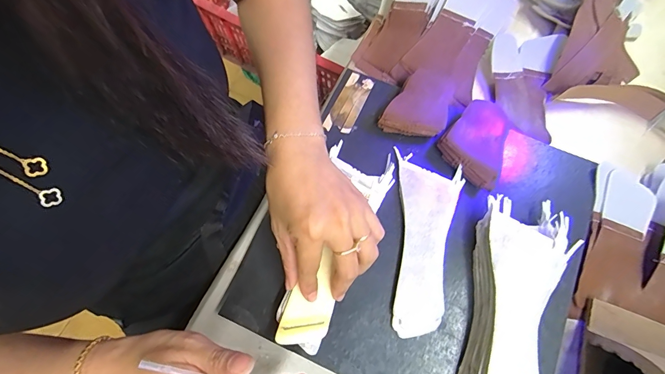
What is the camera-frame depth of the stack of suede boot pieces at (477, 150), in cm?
37.0
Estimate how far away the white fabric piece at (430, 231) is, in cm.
35.1
